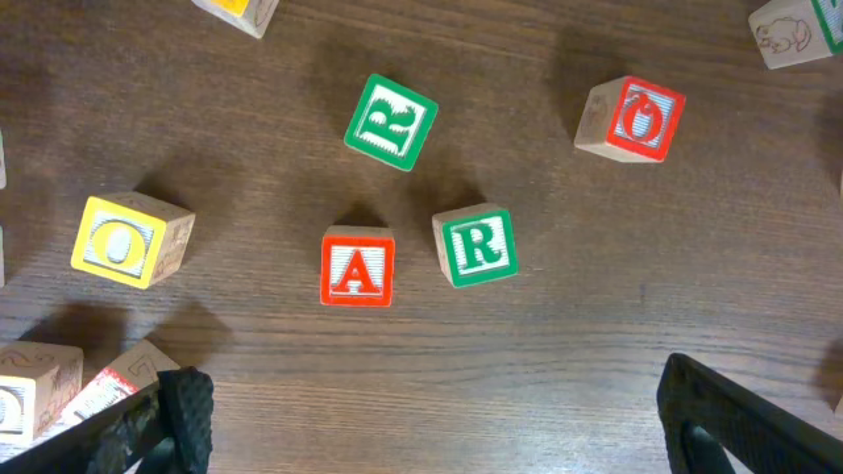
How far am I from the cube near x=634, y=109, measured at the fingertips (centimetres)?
15.5
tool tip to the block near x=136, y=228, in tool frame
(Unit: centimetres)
11.3 to the left / 0.1 up / 8.2 forward
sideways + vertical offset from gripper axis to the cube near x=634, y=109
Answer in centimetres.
9.2 to the right / 4.1 up
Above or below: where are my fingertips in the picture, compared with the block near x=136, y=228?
below
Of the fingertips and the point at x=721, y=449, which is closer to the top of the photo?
the fingertips
